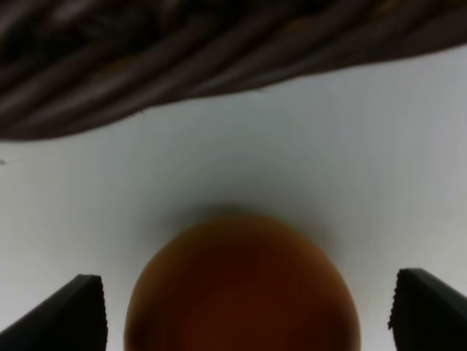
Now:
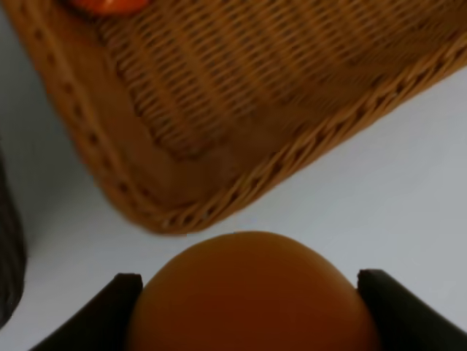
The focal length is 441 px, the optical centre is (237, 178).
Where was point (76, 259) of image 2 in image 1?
out of view
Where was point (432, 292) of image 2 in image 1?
out of view
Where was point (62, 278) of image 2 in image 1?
out of view
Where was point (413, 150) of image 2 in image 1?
out of view
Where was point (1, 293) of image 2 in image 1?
out of view
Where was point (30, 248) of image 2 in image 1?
out of view
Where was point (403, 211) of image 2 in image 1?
out of view
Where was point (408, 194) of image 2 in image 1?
out of view
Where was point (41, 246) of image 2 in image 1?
out of view
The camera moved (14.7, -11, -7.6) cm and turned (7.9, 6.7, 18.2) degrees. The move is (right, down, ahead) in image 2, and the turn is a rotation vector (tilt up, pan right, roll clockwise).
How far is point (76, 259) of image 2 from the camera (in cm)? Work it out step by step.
Same point in image 1: out of view, so can't triangulate
Estimated depth ≈ 22.2 cm
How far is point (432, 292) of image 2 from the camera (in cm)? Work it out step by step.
Same point in image 1: out of view, so can't triangulate
Estimated depth ≈ 26.8 cm
